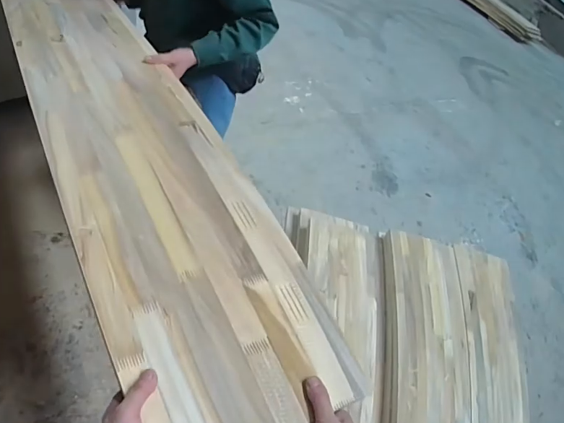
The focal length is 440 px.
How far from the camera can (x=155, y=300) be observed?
539mm

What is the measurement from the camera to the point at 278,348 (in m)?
0.55

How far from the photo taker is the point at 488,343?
1.48 metres

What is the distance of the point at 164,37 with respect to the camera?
1.07 meters

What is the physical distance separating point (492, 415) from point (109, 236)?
1.38m

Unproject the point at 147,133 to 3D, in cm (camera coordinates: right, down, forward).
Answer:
(-22.9, -14.0, 74.3)

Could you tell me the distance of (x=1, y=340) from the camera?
4.511 feet

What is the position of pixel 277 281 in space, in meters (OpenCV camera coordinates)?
(-0.006, 0.096, 0.614)

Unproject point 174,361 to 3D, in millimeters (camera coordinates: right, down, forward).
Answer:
(-123, 179, 493)

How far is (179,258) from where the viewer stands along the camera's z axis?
23.28 inches

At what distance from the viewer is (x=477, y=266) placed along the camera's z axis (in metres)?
1.70

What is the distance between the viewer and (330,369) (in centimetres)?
54.8

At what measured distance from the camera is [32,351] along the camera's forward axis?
1380mm
